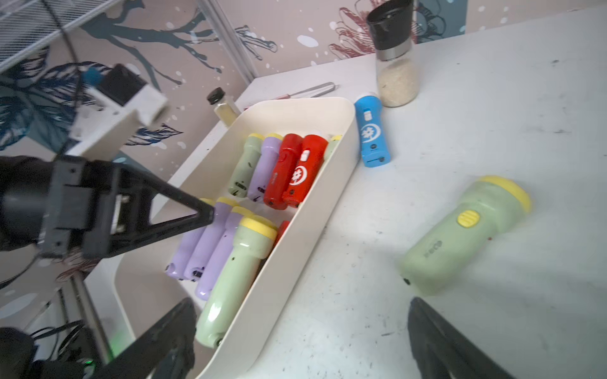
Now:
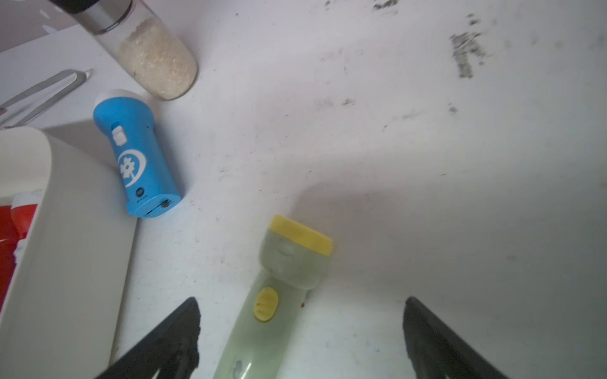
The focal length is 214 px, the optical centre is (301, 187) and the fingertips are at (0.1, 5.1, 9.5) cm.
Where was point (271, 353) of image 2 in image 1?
[464, 247]
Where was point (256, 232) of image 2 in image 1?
[445, 195]
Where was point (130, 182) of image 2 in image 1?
[368, 140]
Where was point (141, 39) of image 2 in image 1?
[401, 67]
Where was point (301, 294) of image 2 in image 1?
[492, 229]
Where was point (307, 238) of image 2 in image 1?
[514, 189]
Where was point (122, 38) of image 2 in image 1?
[384, 66]
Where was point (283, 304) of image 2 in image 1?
[481, 223]
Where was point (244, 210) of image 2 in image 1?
[437, 180]
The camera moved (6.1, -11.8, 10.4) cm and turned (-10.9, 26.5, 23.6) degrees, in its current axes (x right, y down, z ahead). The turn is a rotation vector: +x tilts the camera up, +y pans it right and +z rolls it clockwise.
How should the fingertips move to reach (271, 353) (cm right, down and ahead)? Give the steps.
In image 1: (464, 247)
Lens distortion: small
Corrected for the turn = (464, 247) rotated by (10.9, -26.5, -23.6) degrees = (343, 160)
Shift in y = 160 − 353 = -193 px
Pixels from centre = 160 − 187 = -27 px
Depth = (focal length × move down − pixels from centre × move ahead) / shift = (214 × (-11.8) − (-27) × 10.4) / (-193) = (-2525.2 − (-280.8)) / (-193) = -2244.4 / (-193) = 11.6 cm
Right of the camera ≈ -1.7 cm
Down from the camera ≈ 8.4 cm
From the fingertips = (right, down, depth) − fingertips = (-1.7, 8.4, 11.6) − (0.1, 5.1, 9.5) = (-1.8, 3.3, 2.1) cm
Is that point where the fingertips would close? no
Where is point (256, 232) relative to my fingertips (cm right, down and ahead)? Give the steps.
In image 1: (445, 195)
Lens distortion: small
Corrected for the turn = (445, 195) rotated by (10.9, -26.5, -23.6) degrees = (318, 124)
Shift in y = 124 − 232 = -108 px
Pixels from centre = 124 − 187 = -63 px
Depth = (focal length × move down − pixels from centre × move ahead) / shift = (214 × (-11.8) − (-63) × 10.4) / (-108) = (-2525.2 − (-655.2)) / (-108) = -1870 / (-108) = 17.3 cm
Right of the camera ≈ -3.7 cm
Down from the camera ≈ 3.4 cm
From the fingertips = (right, down, depth) − fingertips = (-3.7, 3.4, 17.3) − (0.1, 5.1, 9.5) = (-3.8, -1.7, 7.8) cm
Is that point where the fingertips would close? no
